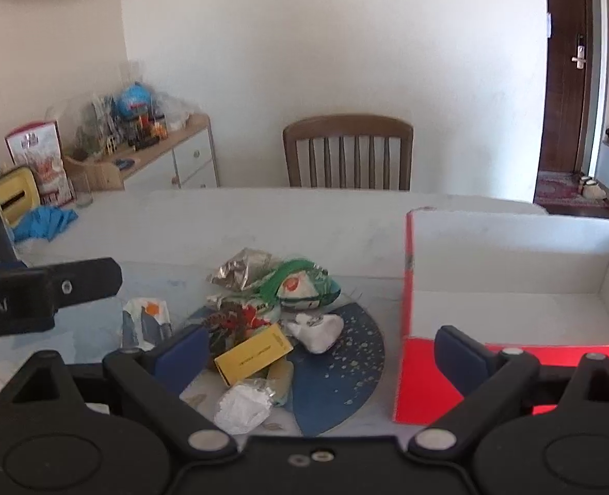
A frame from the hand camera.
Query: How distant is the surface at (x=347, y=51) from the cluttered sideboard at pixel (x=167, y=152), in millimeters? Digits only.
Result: 700
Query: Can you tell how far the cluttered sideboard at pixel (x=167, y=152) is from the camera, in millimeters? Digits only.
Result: 1155
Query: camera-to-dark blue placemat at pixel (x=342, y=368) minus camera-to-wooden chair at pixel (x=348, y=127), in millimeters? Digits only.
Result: -905
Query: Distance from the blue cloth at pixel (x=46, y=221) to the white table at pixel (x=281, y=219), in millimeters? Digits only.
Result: 537
